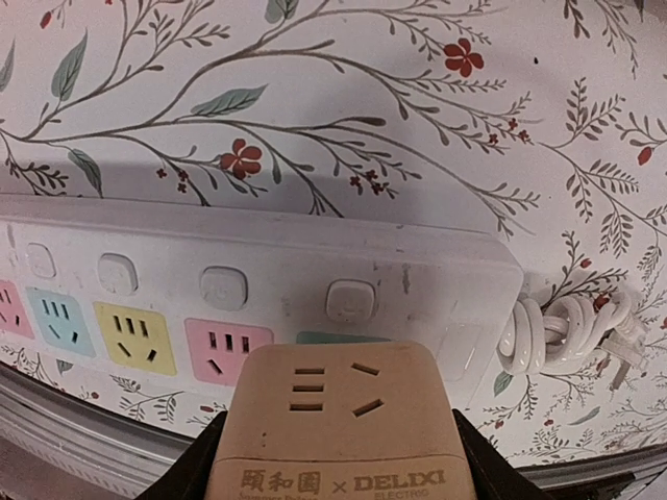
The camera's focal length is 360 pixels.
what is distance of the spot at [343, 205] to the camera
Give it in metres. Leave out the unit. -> 0.132
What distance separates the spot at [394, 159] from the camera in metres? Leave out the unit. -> 0.124
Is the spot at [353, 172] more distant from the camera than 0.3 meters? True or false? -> false
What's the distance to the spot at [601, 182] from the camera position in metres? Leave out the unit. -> 0.124
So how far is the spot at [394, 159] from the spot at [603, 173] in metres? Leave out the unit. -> 0.096
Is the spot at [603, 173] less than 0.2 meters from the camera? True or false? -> true
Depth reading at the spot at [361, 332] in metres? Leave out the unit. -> 0.118
